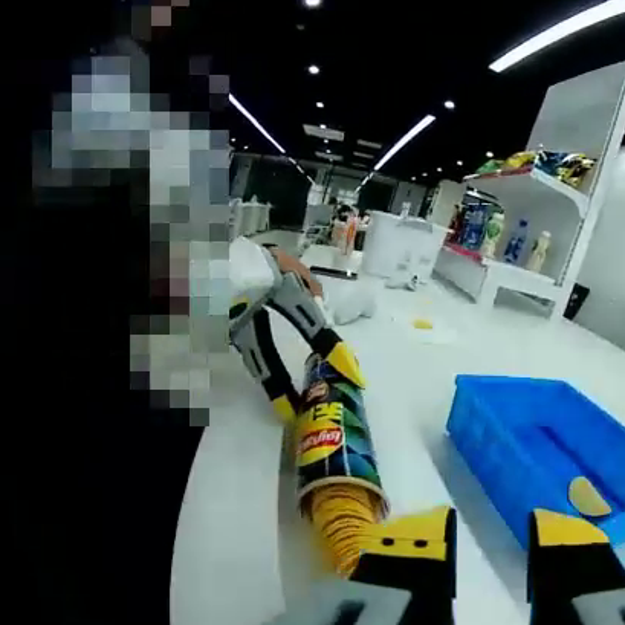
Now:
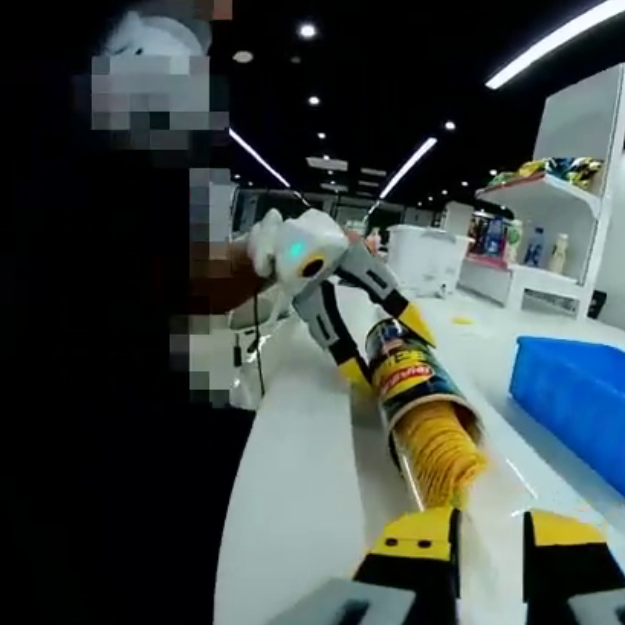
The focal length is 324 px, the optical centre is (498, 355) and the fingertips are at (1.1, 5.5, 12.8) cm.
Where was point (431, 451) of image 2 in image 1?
[328, 535]
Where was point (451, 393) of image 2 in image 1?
[353, 474]
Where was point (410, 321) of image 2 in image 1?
[338, 362]
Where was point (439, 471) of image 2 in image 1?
[334, 556]
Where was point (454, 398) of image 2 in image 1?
[355, 480]
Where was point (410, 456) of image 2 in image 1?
[314, 529]
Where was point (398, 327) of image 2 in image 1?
[325, 368]
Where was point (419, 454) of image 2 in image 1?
[320, 533]
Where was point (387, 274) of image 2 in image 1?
[316, 309]
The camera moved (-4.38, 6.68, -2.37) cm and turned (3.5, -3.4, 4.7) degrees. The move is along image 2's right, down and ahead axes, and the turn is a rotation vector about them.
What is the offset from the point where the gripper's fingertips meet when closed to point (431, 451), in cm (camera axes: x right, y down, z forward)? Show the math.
Same point in image 1: (328, 535)
Lens distortion: too large to triangulate
Depth ≈ 17.3 cm
Right of the camera ≈ -3.7 cm
Down from the camera ≈ 5.4 cm
Offset = (right, down, depth) - fingertips = (-3.7, 5.4, 17.3) - (1.1, 5.5, 12.8) = (-4.8, -0.1, 4.5) cm
Would closing now pinch that exact spot? no
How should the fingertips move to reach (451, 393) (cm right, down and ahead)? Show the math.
Same point in image 1: (353, 474)
Lens distortion: too large to triangulate
Depth ≈ 20.4 cm
Right of the camera = (x - centre x) * depth / focal length = (451 - 498) * 20.4 / 324 = -3.0 cm
Down from the camera = (y - centre y) * depth / focal length = (393 - 355) * 20.4 / 324 = 2.4 cm
Offset = (right, down, depth) - fingertips = (-3.0, 2.4, 20.4) - (1.1, 5.5, 12.8) = (-4.1, -3.1, 7.6) cm
Would closing now pinch that exact spot? no
